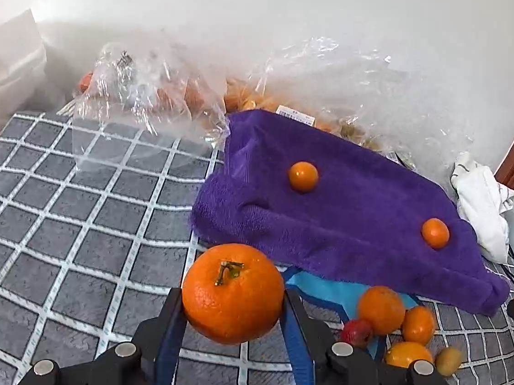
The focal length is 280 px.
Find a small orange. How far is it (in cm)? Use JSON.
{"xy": [233, 287], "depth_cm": 9.8}
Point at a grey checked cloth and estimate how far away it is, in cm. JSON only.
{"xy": [43, 259], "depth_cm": 16.4}
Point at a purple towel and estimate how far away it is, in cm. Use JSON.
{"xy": [355, 228], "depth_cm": 27.4}
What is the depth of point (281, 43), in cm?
39.6
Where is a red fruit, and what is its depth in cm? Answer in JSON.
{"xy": [357, 333], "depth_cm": 17.2}
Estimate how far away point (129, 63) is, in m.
0.287
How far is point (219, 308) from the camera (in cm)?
9.6
